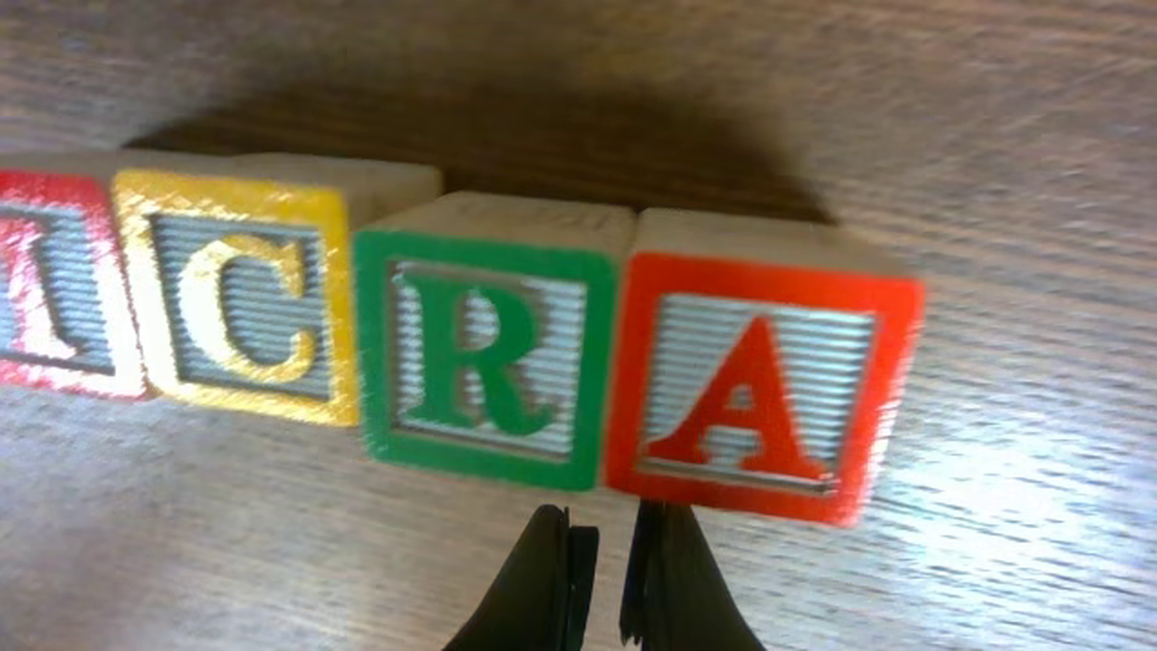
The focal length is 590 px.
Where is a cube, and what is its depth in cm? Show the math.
Location: (489, 268)
Endpoints: (359, 313), (607, 350)
Size in the image = sqrt((607 - 359)^2 + (350 - 313)^2) = 251 px
True size: about 2.9 cm
Distance from the camera = focal length * true size / size in the image = 590 * 2.9 / 251 = 6.8 cm
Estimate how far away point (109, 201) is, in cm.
7.0
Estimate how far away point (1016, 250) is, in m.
0.083
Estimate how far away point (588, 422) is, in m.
0.069
